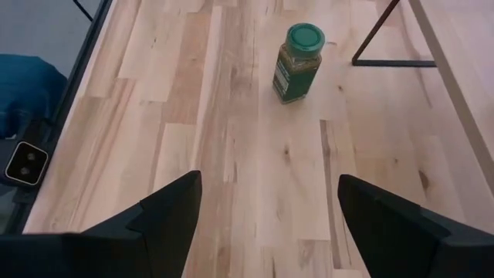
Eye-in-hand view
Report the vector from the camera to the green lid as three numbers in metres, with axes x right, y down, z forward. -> (0.066, -0.117, 0.287)
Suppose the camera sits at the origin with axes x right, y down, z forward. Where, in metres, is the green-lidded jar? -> (0.060, -0.099, 0.295)
